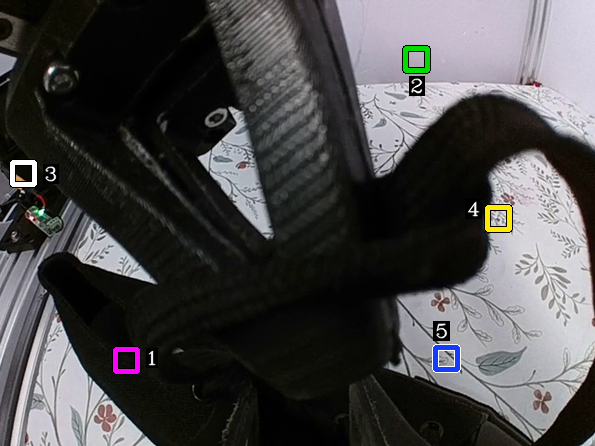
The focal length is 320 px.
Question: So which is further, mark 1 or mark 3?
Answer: mark 3

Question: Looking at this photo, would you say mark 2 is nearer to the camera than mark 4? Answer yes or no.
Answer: No

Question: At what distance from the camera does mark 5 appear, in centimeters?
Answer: 14.5

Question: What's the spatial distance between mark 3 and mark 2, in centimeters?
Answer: 57.8

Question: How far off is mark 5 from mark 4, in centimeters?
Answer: 12.6

